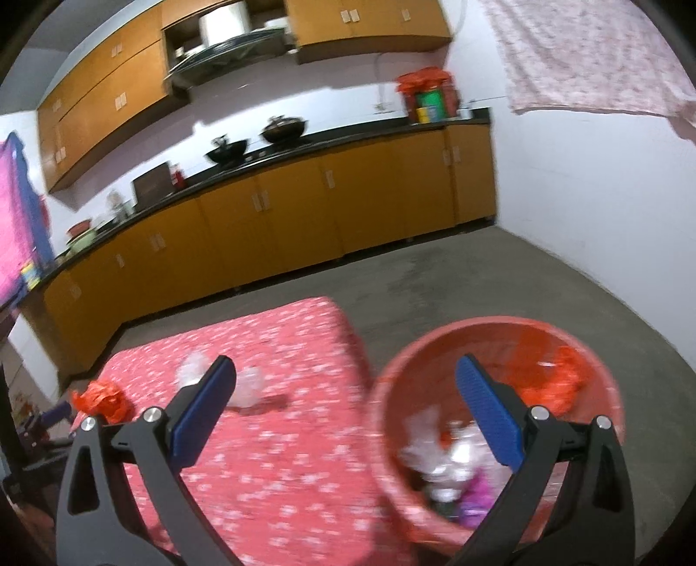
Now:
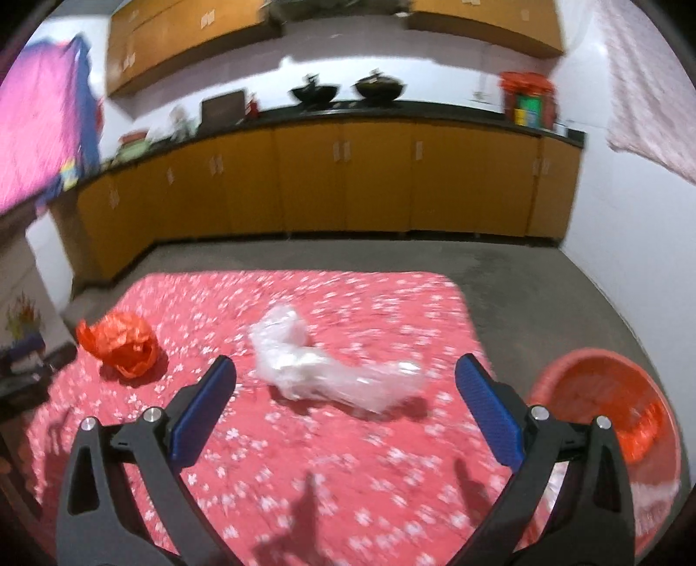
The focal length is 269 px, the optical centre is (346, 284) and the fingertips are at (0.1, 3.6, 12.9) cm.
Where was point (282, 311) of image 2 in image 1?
[196, 356]
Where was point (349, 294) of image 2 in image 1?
[245, 333]
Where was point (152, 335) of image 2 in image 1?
[121, 390]
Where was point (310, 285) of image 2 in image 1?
[222, 332]
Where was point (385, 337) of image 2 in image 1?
[265, 357]
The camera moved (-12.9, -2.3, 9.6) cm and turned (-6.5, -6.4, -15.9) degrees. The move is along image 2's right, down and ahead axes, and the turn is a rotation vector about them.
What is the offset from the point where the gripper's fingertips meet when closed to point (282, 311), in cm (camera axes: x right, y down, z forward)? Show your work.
In image 1: (196, 356)
Lens distortion: too large to triangulate
Depth by eye ≈ 26.0 cm
Right of the camera = (x − centre x) × depth / focal length = (282 − 346) × 26.0 / 269 = -6.2 cm
Down from the camera = (y − centre y) × depth / focal length = (311 − 284) × 26.0 / 269 = 2.6 cm
Offset = (right, down, depth) − fingertips = (-6.2, 2.6, 26.0) − (0.1, 3.6, 12.9) = (-6.3, -1.0, 13.1) cm
Would closing now pinch that exact spot? no
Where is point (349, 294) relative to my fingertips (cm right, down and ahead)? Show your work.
In image 1: (245, 333)
Lens distortion: too large to triangulate
Depth by eye ≈ 33.3 cm
Right of the camera = (x − centre x) × depth / focal length = (349 − 346) × 33.3 / 269 = 0.4 cm
Down from the camera = (y − centre y) × depth / focal length = (294 − 284) × 33.3 / 269 = 1.2 cm
Offset = (right, down, depth) − fingertips = (0.4, 1.2, 33.3) − (0.1, 3.6, 12.9) = (0.3, -2.4, 20.4) cm
Would closing now pinch that exact spot? no
